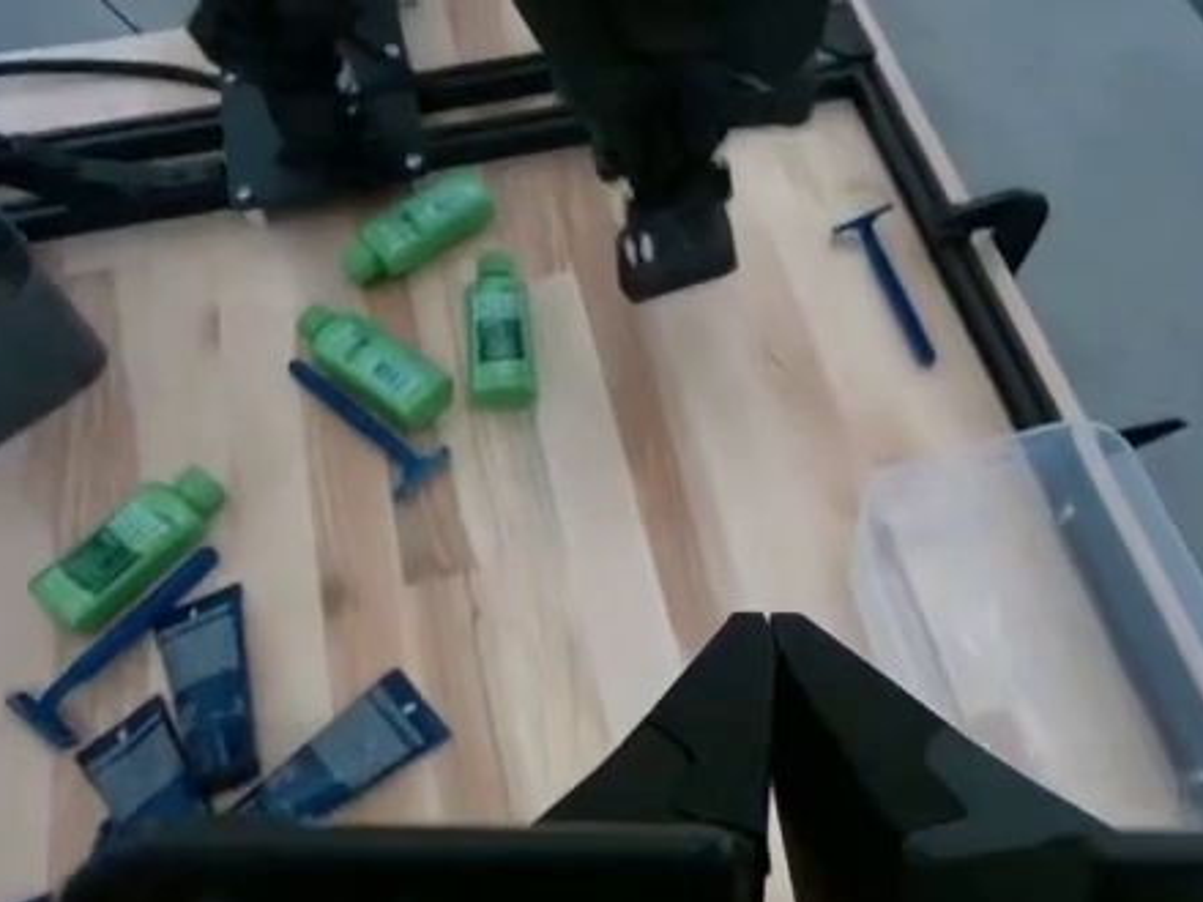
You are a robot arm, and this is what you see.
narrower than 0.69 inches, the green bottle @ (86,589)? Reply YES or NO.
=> NO.
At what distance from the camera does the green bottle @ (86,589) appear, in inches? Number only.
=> 17.4
